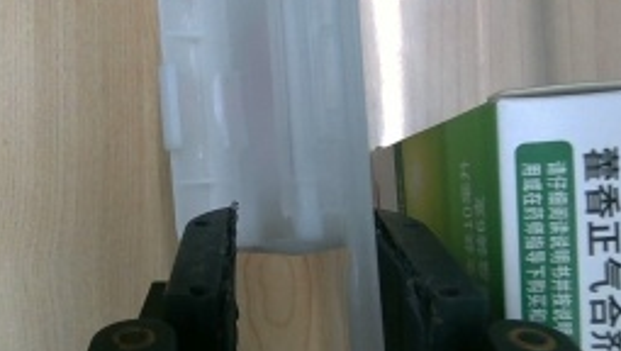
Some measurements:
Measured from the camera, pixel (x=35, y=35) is 17.3 cm away.
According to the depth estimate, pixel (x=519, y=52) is 18.6 cm from the camera.
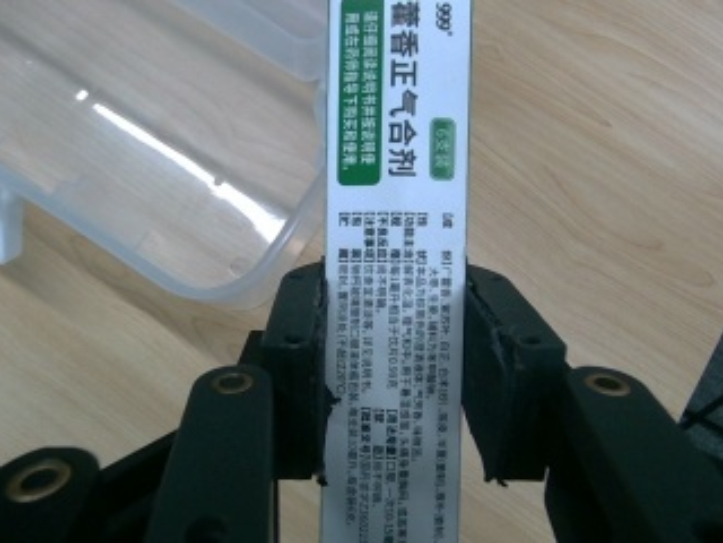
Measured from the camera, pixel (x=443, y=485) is 9.7 cm away.
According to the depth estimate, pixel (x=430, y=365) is 9.7 cm from the camera.
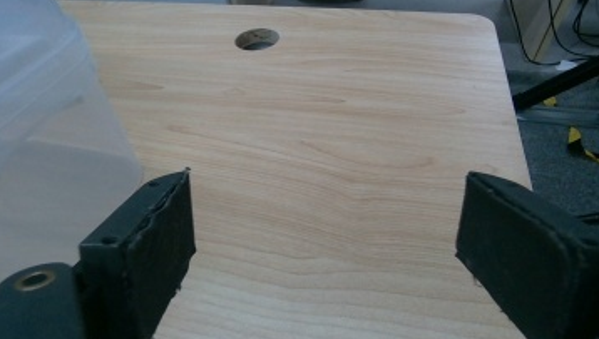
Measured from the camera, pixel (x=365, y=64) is 35.3 cm away.
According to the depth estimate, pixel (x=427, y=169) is 25.8 cm from the camera.
